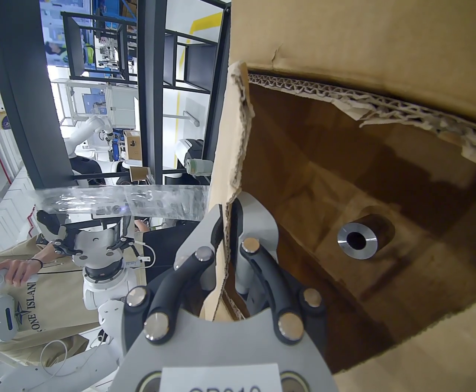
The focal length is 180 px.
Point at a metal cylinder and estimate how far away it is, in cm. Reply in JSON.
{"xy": [364, 234], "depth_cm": 17.0}
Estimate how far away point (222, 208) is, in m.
0.103
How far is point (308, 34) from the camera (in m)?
0.079
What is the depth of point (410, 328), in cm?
17.9
